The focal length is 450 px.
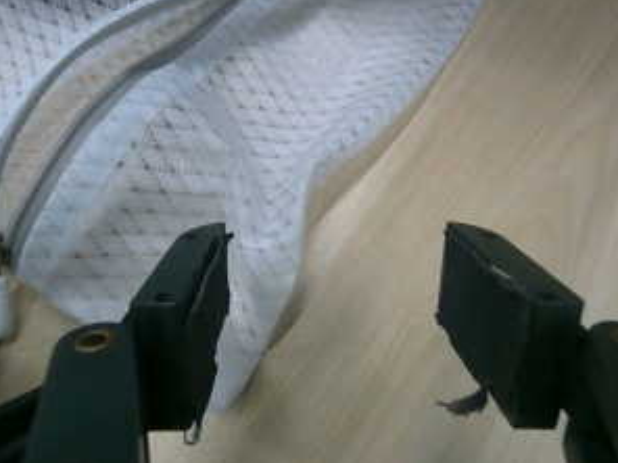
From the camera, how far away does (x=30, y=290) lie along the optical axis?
5.16 inches

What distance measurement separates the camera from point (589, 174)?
0.148m

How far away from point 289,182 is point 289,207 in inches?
0.41

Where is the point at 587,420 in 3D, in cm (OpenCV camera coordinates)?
(4.0, 2.7, 6.5)

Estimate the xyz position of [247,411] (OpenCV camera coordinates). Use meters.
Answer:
(-0.016, 0.048, 0.121)

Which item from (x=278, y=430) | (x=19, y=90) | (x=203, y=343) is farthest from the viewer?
(x=19, y=90)

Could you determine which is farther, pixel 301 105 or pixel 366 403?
pixel 301 105

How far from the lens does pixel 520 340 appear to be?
7.1cm

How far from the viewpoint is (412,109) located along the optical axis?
0.154 m

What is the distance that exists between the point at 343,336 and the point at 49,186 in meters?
0.090

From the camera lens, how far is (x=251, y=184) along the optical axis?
0.131 metres

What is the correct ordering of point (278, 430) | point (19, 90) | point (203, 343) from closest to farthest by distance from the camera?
point (203, 343) < point (278, 430) < point (19, 90)

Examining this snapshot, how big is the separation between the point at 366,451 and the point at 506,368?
58mm

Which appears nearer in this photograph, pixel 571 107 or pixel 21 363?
pixel 21 363

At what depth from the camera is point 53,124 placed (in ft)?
0.464

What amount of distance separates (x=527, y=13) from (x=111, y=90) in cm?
15.2

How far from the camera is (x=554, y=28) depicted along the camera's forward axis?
0.554 feet

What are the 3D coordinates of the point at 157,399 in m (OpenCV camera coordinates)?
(-0.023, 0.026, 0.069)

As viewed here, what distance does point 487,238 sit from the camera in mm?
91

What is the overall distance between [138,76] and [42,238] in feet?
0.183

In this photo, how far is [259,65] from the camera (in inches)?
6.19

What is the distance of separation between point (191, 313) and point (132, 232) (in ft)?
0.208
